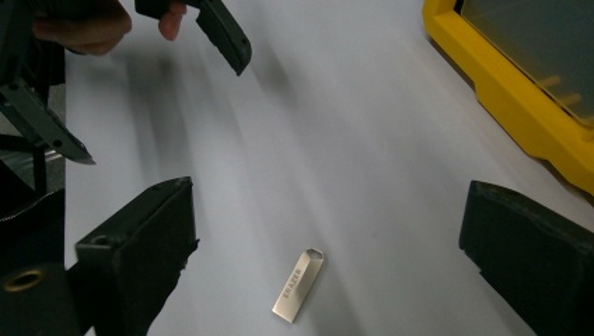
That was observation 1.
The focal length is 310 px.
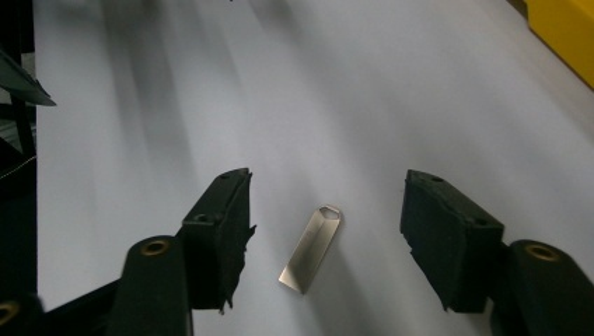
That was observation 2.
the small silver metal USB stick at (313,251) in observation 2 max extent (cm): 3.9
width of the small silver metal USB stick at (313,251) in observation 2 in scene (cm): 1.2
